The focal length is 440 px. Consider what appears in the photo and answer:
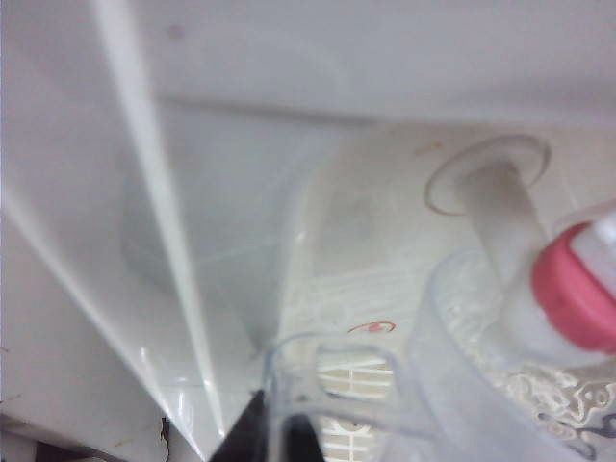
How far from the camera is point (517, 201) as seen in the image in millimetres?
109

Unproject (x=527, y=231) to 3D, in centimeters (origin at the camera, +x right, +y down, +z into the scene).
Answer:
(5.0, 0.0, 10.4)

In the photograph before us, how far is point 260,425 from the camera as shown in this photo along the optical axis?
0.082 meters

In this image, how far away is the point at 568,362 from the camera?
0.286 feet

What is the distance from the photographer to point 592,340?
79 millimetres

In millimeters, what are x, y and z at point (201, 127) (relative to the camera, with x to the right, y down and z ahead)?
(-27, -25, 103)

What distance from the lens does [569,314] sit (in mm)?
80

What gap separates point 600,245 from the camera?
2.93 inches

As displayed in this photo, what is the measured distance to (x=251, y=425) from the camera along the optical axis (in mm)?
82

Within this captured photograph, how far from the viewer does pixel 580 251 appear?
0.256 feet

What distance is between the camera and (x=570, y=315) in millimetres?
79
